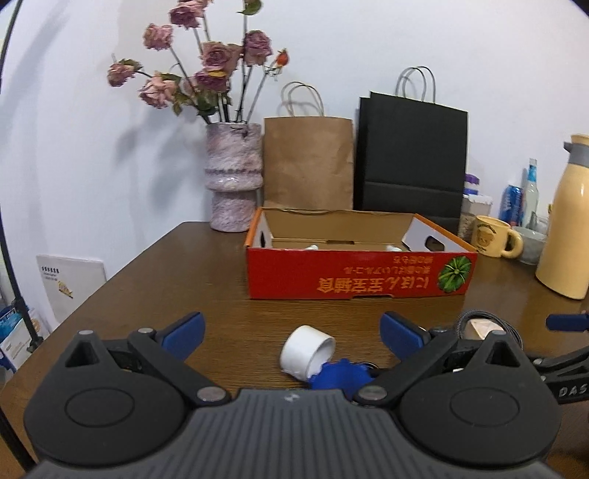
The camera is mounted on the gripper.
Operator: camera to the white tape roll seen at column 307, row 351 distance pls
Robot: About 20.0 cm
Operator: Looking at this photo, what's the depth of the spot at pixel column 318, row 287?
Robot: About 34.0 cm
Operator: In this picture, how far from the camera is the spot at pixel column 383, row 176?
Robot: About 55.6 cm
